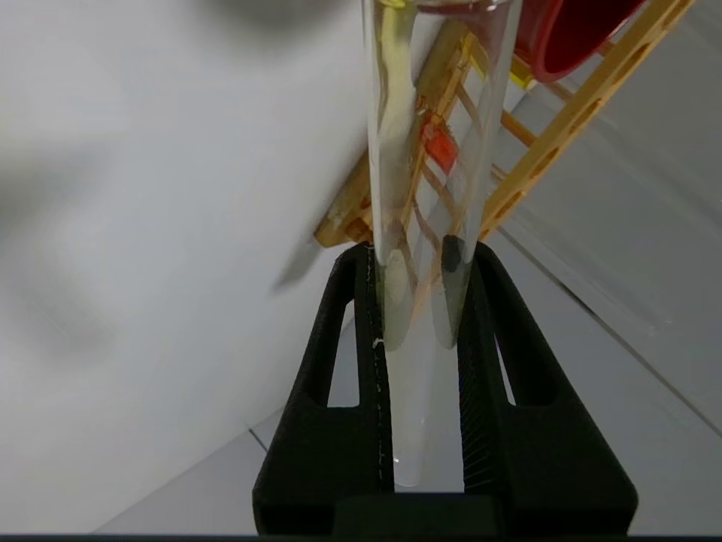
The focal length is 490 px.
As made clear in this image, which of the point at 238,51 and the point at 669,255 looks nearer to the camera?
the point at 238,51

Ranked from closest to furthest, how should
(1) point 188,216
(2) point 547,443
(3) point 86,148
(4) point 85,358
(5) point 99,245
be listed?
(2) point 547,443 → (3) point 86,148 → (5) point 99,245 → (1) point 188,216 → (4) point 85,358

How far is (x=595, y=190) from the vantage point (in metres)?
0.431

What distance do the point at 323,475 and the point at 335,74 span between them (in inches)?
7.54

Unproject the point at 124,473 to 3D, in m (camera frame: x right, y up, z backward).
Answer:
(-0.205, -0.176, -0.427)

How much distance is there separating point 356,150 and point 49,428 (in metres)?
0.233

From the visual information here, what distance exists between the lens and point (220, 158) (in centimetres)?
21.2

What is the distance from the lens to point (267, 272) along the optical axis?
332 millimetres

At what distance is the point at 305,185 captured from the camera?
0.282 metres

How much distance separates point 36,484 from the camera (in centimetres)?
31.2

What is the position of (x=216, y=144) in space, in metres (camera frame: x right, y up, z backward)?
(-0.059, 0.052, -0.204)

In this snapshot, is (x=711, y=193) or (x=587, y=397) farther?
(x=587, y=397)

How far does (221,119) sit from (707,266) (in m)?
0.400

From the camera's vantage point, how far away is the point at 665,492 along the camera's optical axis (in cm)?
45.2

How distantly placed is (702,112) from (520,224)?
169 millimetres

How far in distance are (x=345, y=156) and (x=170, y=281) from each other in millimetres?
121

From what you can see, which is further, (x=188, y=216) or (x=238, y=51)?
(x=188, y=216)

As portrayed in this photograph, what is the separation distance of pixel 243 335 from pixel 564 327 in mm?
302

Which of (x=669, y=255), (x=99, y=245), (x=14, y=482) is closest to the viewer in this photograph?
(x=99, y=245)

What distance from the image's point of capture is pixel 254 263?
0.308 m

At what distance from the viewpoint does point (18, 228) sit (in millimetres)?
162

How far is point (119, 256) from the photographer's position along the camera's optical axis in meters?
0.211

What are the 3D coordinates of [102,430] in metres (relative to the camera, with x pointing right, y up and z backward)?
(-0.170, -0.106, -0.325)
